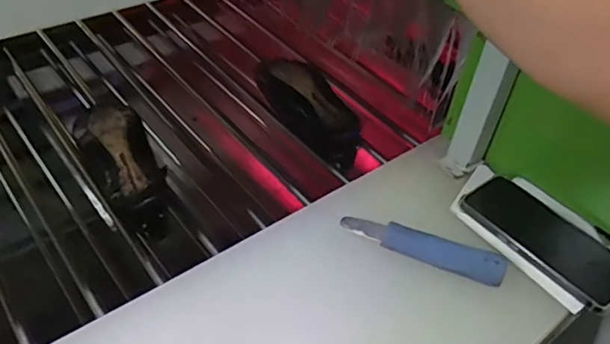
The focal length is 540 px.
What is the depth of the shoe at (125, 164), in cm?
63.0
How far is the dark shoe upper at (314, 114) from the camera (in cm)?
75.0
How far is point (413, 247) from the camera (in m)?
0.506
